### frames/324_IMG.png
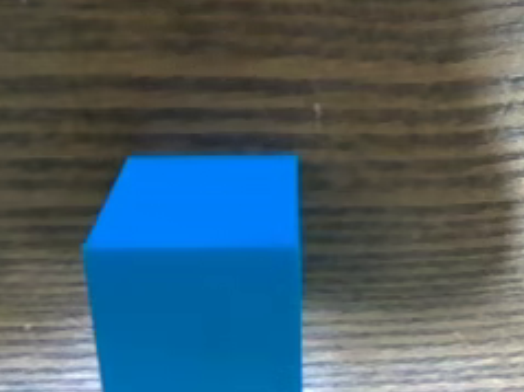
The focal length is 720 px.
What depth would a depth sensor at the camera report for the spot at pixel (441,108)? 10.4 cm
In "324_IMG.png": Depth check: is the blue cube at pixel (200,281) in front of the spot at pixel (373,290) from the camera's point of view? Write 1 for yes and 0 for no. 1
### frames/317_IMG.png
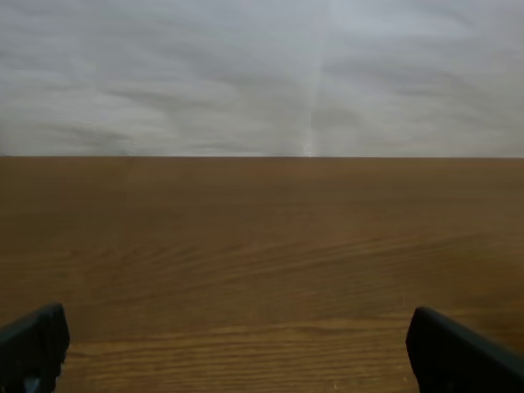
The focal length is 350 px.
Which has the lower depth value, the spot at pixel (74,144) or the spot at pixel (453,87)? the spot at pixel (74,144)
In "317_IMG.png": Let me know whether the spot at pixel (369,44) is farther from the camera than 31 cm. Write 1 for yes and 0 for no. 1
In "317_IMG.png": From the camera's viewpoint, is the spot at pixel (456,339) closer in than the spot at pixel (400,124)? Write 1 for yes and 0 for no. 1
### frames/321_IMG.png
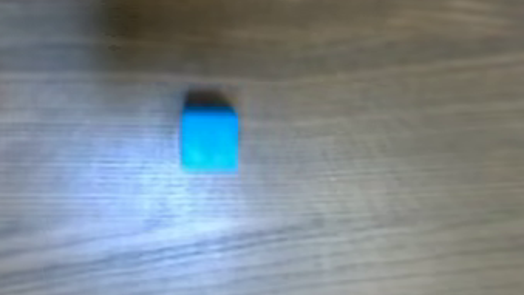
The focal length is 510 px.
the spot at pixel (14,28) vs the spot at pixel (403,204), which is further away the spot at pixel (403,204)
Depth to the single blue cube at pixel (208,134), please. 22.9 cm
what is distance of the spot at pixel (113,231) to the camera 26.0 cm
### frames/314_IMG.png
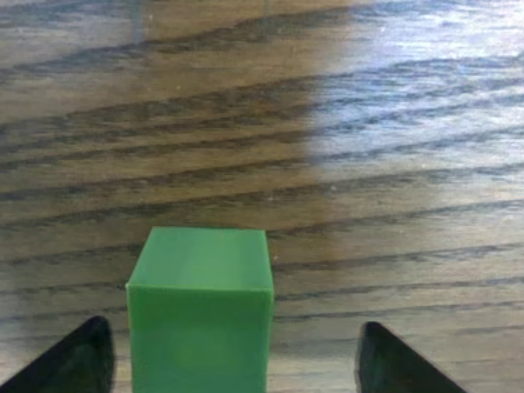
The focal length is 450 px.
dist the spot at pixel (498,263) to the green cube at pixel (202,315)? 7.4 cm
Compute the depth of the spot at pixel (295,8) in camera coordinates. 8.9 cm
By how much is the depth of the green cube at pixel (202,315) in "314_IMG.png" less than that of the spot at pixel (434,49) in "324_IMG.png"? 2.1 cm
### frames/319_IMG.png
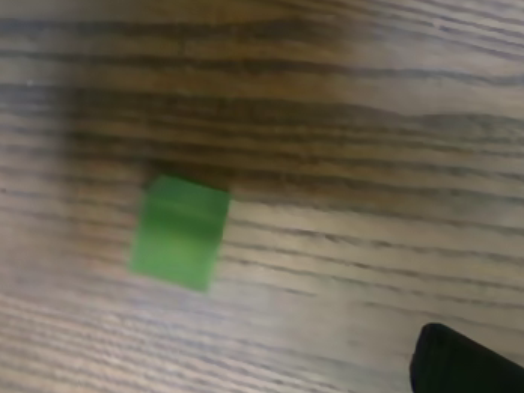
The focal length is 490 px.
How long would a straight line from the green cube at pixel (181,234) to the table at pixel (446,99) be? 9.0 cm
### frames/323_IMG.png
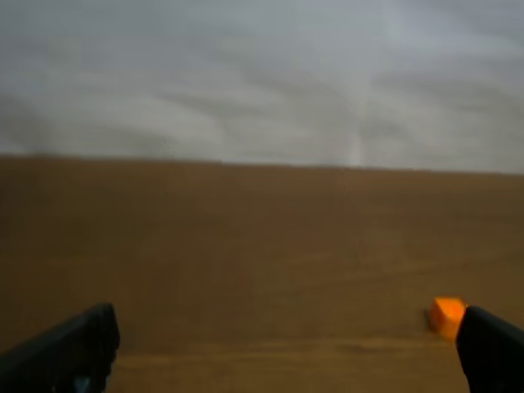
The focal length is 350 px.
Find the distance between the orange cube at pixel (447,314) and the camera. 32.5 cm
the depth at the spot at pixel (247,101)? 60.1 cm
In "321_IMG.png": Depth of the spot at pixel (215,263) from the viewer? 27.2 cm
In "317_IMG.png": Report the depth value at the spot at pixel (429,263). 43.9 cm
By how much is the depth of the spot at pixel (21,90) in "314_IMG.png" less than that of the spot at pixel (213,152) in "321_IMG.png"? 14.1 cm
